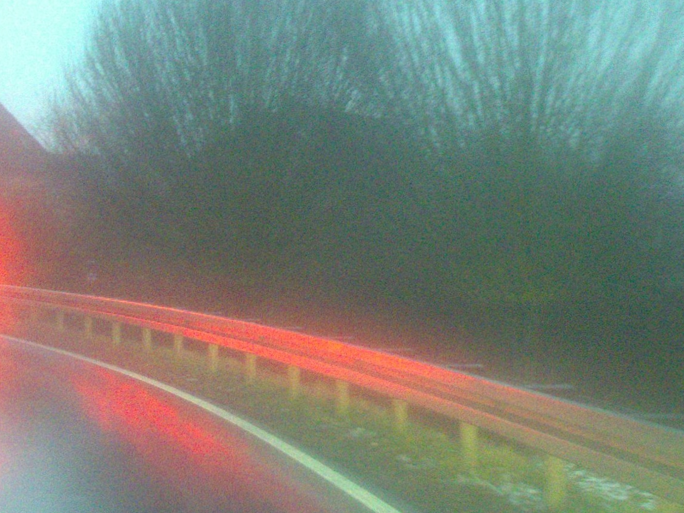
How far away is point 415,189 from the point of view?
79.7 feet

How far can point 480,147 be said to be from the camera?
908 inches

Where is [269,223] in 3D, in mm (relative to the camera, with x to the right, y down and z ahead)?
(-1241, -556, 35617)

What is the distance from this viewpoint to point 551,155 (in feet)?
78.3

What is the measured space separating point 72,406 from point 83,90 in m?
9.80

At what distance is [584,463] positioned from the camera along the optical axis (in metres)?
11.7

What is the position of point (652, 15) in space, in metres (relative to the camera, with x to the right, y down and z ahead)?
(3.32, -2.56, 22.37)

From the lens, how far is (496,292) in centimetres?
2400

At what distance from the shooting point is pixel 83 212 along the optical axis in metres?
42.5

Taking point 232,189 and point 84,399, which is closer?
point 232,189

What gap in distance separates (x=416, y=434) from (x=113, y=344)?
1588 centimetres

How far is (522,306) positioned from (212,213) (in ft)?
40.7

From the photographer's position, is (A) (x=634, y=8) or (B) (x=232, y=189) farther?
(B) (x=232, y=189)

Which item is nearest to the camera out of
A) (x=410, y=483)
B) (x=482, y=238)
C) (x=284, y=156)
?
(x=410, y=483)

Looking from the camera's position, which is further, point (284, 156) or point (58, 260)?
point (58, 260)

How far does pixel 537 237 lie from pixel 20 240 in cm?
2129

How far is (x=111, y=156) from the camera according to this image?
34.4 metres

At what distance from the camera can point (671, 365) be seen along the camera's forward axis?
38.0 m

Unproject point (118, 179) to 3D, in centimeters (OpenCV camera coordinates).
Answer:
(-375, -129, 3457)

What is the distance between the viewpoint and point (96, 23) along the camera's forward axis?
3594 centimetres

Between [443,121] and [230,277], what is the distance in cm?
1318

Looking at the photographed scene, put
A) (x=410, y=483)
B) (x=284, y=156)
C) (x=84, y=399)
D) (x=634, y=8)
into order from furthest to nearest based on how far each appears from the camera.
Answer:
(x=84, y=399) → (x=284, y=156) → (x=634, y=8) → (x=410, y=483)

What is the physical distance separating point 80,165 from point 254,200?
3.02 meters
